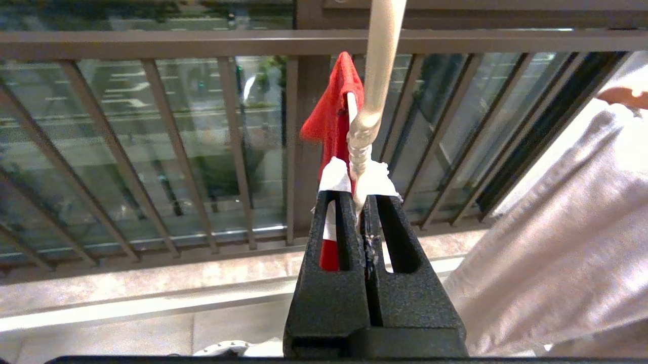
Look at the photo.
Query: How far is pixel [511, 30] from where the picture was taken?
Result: 25.1 inches or so.
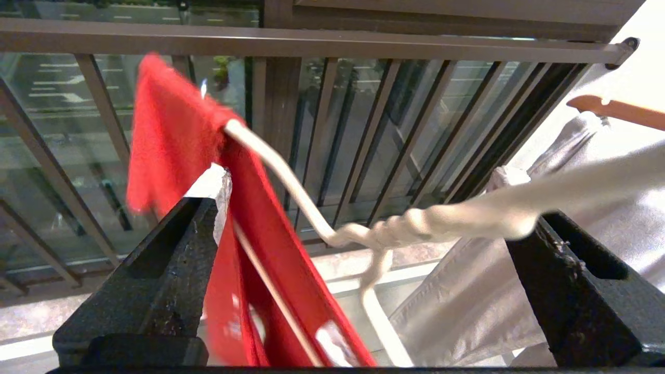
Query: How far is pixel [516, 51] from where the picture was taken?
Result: 25.0 inches or so.
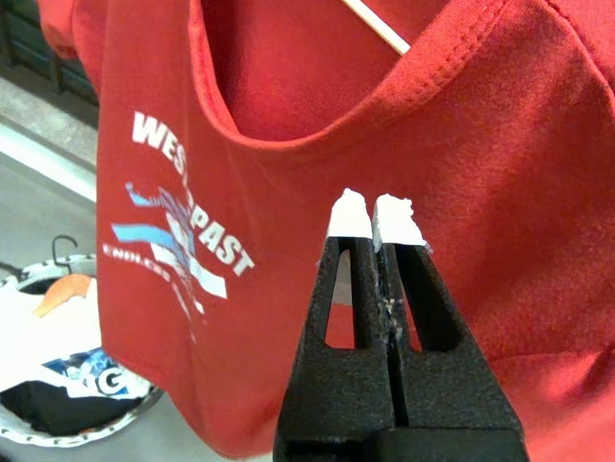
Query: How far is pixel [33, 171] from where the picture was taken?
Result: 54.2 inches or so.
